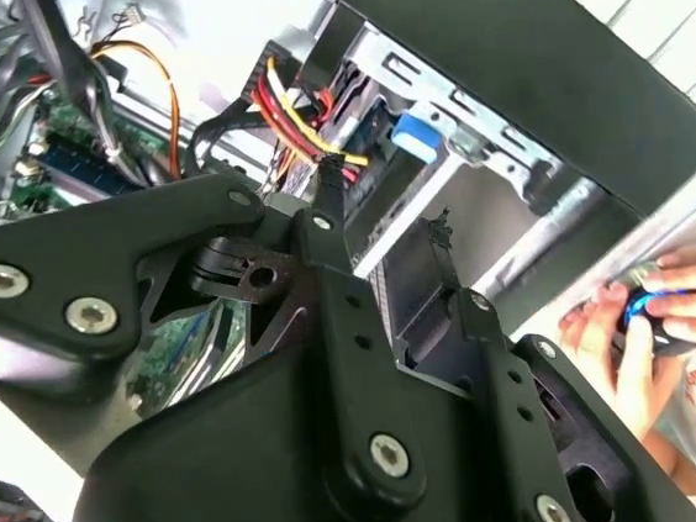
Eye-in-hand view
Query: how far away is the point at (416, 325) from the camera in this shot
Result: approximately 13 centimeters
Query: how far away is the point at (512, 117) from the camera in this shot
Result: approximately 15 centimeters
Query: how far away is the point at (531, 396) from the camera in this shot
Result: approximately 9 centimeters
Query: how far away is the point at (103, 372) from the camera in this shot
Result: approximately 6 centimeters
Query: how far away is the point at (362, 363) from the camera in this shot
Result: approximately 8 centimeters
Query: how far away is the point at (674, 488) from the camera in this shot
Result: approximately 9 centimeters
